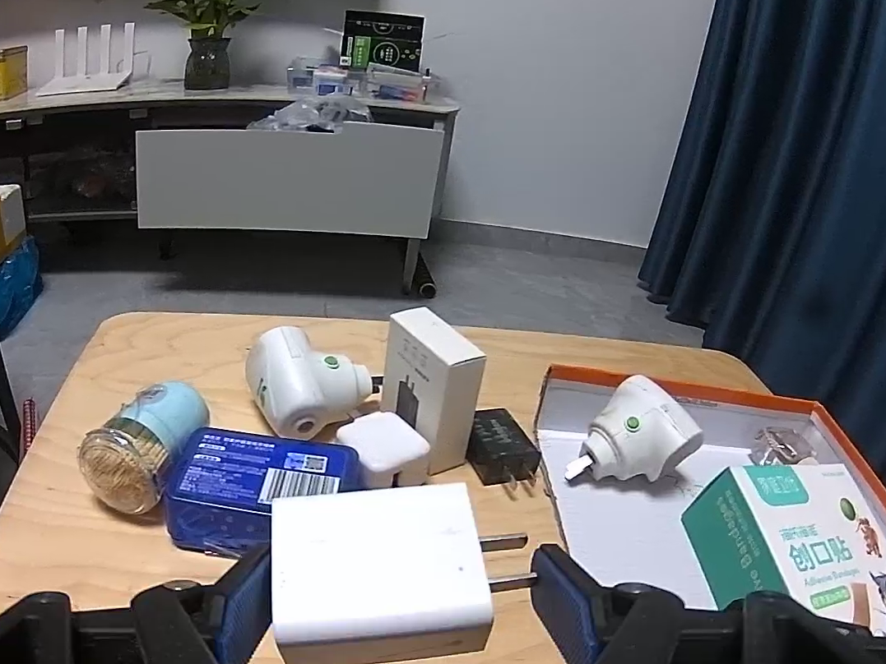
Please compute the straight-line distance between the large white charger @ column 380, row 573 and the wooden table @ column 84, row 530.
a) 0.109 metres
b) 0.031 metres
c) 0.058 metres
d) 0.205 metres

d

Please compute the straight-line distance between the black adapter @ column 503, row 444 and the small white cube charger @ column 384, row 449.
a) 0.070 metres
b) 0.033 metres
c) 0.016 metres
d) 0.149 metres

a

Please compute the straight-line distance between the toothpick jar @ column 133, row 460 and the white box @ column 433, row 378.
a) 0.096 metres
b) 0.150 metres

b

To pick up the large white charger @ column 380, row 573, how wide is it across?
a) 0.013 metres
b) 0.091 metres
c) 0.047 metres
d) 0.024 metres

c

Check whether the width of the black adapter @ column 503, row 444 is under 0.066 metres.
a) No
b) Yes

b

